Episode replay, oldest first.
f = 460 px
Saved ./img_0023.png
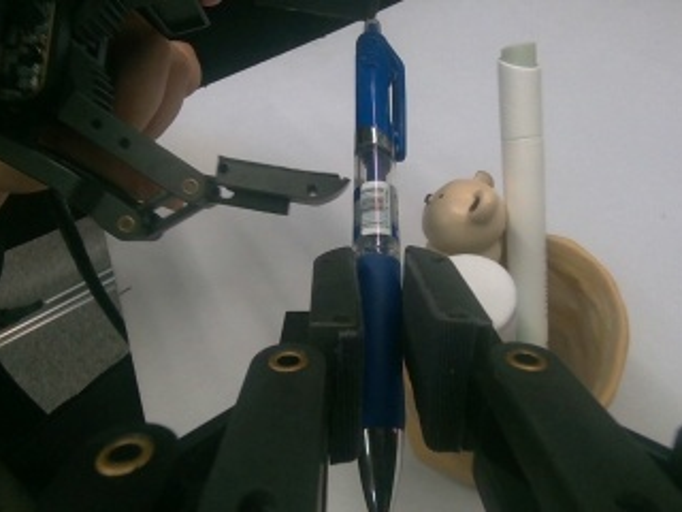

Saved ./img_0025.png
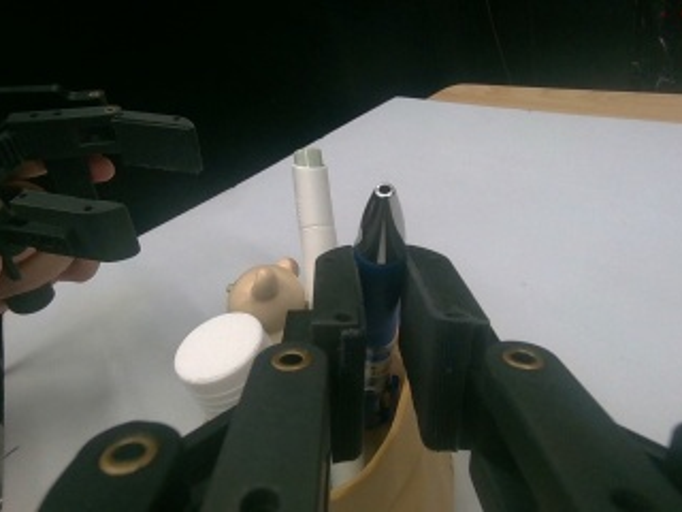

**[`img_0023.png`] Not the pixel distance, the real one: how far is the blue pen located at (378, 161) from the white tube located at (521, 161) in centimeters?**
6.9 centimetres.

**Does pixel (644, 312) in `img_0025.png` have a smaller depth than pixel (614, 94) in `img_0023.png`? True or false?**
True.

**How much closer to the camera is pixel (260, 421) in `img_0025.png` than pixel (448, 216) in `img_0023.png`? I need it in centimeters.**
8.9 centimetres.

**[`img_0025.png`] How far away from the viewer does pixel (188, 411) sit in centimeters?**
25.4 centimetres.

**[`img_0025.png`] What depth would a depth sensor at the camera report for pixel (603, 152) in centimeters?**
35.7 centimetres.

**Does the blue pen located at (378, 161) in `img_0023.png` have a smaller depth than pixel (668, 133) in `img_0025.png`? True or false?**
True.

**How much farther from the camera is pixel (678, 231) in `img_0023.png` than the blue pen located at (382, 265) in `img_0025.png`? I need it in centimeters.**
15.0 centimetres.

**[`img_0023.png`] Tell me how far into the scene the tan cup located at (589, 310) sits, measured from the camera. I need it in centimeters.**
15.9 centimetres.

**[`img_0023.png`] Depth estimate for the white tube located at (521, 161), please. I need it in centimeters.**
14.7 centimetres.

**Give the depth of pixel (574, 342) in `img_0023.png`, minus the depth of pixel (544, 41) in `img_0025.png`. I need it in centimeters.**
-111.5 centimetres.

